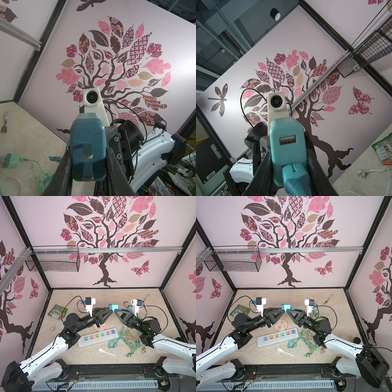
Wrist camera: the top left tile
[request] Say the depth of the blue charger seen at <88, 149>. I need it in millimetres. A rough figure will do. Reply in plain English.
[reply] 82 millimetres, roughly.
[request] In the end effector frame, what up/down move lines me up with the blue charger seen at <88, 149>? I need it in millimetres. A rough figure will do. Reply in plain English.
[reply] You need 16 millimetres up.
